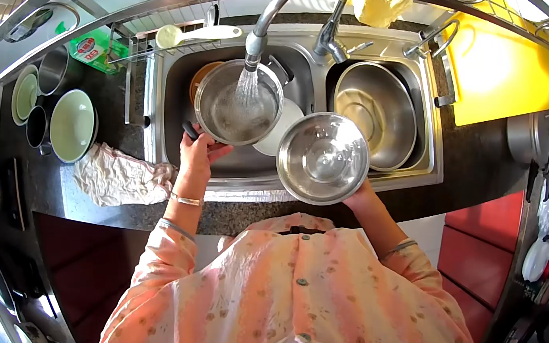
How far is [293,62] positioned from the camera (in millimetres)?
689

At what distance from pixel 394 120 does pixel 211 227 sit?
616 millimetres

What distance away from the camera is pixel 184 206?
1.320 feet

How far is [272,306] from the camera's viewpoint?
0.228m

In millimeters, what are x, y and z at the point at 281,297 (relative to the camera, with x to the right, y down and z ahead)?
(10, 141, 246)

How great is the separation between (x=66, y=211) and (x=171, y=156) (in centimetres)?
51.3

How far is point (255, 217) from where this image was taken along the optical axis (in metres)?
0.593

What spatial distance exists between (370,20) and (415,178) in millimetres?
430

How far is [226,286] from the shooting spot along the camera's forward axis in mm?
262

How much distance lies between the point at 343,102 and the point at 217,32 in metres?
0.447

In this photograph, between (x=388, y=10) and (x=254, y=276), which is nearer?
(x=254, y=276)

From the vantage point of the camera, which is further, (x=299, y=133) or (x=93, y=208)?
(x=93, y=208)

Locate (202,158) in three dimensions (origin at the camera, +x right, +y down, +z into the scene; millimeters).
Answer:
(-130, -23, 424)

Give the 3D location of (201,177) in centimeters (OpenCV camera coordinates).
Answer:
(-13.0, 1.3, 42.3)

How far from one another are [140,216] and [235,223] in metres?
0.276

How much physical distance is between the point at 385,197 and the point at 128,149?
710 millimetres

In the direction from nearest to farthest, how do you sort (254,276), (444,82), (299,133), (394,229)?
(254,276) → (394,229) → (299,133) → (444,82)

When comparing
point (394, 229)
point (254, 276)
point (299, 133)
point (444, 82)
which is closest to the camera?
point (254, 276)

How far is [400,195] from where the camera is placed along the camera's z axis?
59.7 cm

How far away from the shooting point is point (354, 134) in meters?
0.470

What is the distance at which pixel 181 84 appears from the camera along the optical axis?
25.33 inches

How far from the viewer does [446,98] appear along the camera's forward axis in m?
0.559

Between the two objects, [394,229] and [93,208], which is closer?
[394,229]
